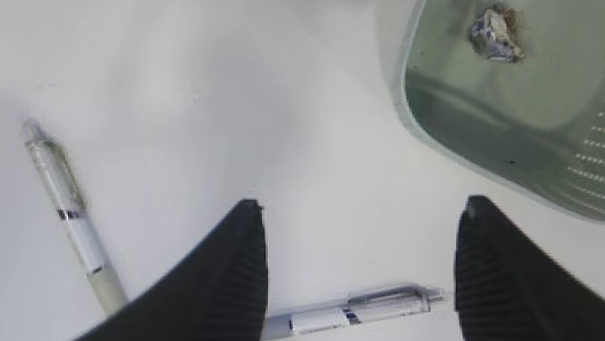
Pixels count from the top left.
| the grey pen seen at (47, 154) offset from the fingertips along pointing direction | 19 centimeters |
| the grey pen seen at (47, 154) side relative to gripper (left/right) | Left |
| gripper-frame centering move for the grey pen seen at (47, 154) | 18 centimeters to the left, 9 centimeters down |
